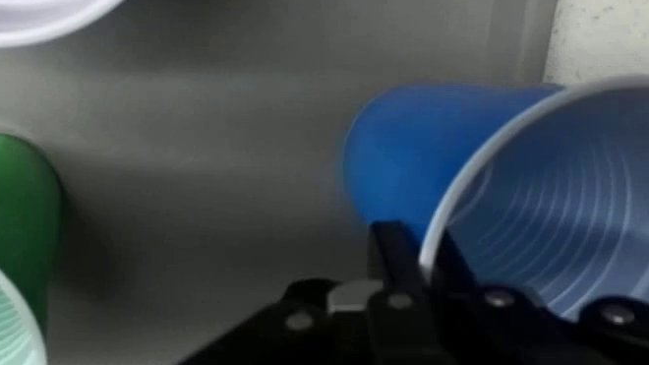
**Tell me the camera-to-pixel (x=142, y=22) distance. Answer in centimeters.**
27.7 cm or so.

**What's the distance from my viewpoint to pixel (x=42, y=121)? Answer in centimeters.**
Approximately 28.5 cm.

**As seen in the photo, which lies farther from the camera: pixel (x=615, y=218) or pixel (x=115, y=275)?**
The farther one is pixel (x=115, y=275).

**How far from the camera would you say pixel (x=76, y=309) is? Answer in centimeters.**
Roughly 31.9 cm.

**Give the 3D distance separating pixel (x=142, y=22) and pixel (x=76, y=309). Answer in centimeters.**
I get 13.4 cm.

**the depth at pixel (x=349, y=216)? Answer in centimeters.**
Roughly 32.5 cm from the viewpoint.

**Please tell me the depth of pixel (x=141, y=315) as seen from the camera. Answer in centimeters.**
It's about 32.7 cm away.

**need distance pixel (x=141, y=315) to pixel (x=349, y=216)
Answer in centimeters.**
Roughly 10.6 cm.

